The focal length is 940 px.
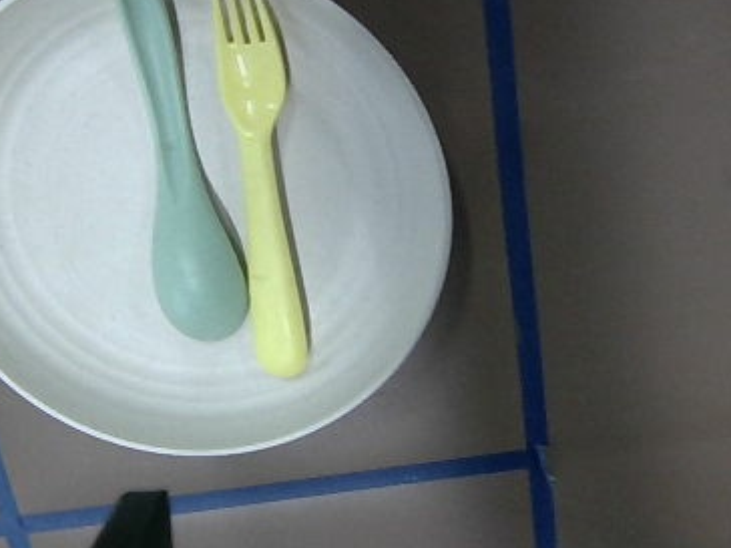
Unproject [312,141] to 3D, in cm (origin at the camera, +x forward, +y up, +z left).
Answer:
(36.9, 5.2, 2.1)

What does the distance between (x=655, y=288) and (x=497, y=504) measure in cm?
12.7

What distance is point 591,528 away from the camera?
0.45 metres

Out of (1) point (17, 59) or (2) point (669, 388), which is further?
(2) point (669, 388)

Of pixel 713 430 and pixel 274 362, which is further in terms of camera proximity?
pixel 713 430

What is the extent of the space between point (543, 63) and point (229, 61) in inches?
4.69

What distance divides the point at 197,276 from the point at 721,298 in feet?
0.72

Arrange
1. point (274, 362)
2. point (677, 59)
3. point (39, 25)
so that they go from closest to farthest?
point (39, 25) < point (677, 59) < point (274, 362)

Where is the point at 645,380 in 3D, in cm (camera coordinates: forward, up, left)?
(41.6, -4.7, -12.3)

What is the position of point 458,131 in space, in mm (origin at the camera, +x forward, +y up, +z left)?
(368, 56, -37)

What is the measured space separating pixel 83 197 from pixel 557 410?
223 mm

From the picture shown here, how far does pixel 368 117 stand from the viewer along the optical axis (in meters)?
0.36

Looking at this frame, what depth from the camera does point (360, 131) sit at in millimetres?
368

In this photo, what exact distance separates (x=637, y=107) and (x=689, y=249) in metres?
0.07

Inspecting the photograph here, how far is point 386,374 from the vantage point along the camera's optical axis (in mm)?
386

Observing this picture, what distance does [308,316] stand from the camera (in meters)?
0.40

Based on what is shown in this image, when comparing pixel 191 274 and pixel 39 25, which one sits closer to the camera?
pixel 39 25

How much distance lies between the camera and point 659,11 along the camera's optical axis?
0.35m

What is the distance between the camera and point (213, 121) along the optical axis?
1.188 feet

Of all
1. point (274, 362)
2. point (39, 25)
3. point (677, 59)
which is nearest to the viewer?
point (39, 25)

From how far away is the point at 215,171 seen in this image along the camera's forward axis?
0.37 metres

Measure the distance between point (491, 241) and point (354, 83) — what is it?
0.286 feet

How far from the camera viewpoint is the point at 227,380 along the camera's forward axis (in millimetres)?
406
